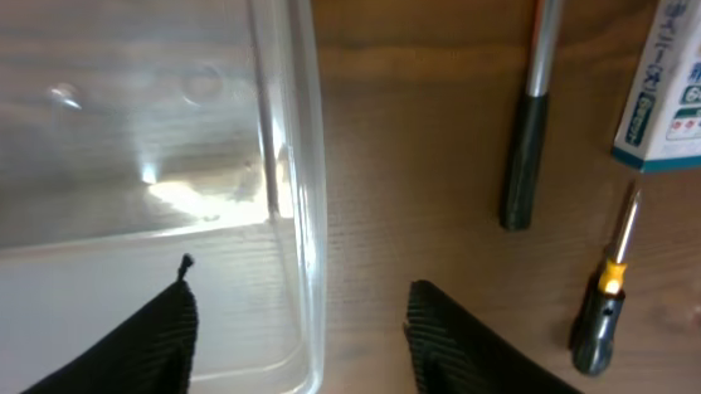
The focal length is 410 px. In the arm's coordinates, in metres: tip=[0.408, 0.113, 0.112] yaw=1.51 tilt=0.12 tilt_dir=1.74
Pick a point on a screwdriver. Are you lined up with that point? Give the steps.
Screwdriver: pixel (595, 324)
Spot straight below the gripper: (272, 142)
Offset right in the image ≈ 0.213 m
Offset up in the image ≈ -0.133 m
Image right, in the arm's axes = (cos(yaw), sin(yaw)) = (cos(1.51), sin(1.51)) = (0.061, 0.998)
Image up, in the arm's axes = (-sin(yaw), cos(yaw)) = (-0.998, 0.061)
Move = offset right × image right + offset up × image up = 0.213 × (0.061, 0.998) + (-0.133) × (-0.998, 0.061) = (0.146, 0.204) m
New position = tip + move = (0.408, 0.113) + (0.146, 0.204) = (0.554, 0.317) m
Length of the move = √(0.146² + 0.204²) = 0.251 m
Lined up (within 0.02 m)? 0.251 ≥ 0.02, so no
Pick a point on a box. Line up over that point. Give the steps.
Box: pixel (660, 142)
Spot straight below the gripper: (272, 142)
Offset right in the image ≈ 0.192 m
Offset up in the image ≈ 0.002 m
Image right, in the arm's axes = (cos(yaw), sin(yaw)) = (cos(1.51), sin(1.51)) = (0.061, 0.998)
Image up, in the arm's axes = (-sin(yaw), cos(yaw)) = (-0.998, 0.061)
Move = offset right × image right + offset up × image up = 0.192 × (0.061, 0.998) + 0.002 × (-0.998, 0.061) = (0.010, 0.192) m
New position = tip + move = (0.408, 0.113) + (0.010, 0.192) = (0.418, 0.305) m
Length of the move = √(0.010² + 0.192²) = 0.192 m
Already lined up (within 0.02 m)? 0.192 ≥ 0.02, so no
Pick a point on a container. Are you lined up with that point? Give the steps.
Container: pixel (111, 125)
Spot straight below the gripper: (272, 142)
Offset right in the image ≈ -0.076 m
Offset up in the image ≈ 0.011 m
Image right, in the arm's axes = (cos(yaw), sin(yaw)) = (cos(1.51), sin(1.51)) = (0.061, 0.998)
Image up, in the arm's axes = (-sin(yaw), cos(yaw)) = (-0.998, 0.061)
Move = offset right × image right + offset up × image up = -0.076 × (0.061, 0.998) + 0.011 × (-0.998, 0.061) = (-0.016, -0.075) m
New position = tip + move = (0.408, 0.113) + (-0.016, -0.075) = (0.392, 0.038) m
Length of the move = √((-0.016)² + (-0.075)²) = 0.077 m
Lined up (within 0.02 m)? 0.077 ≥ 0.02, so no
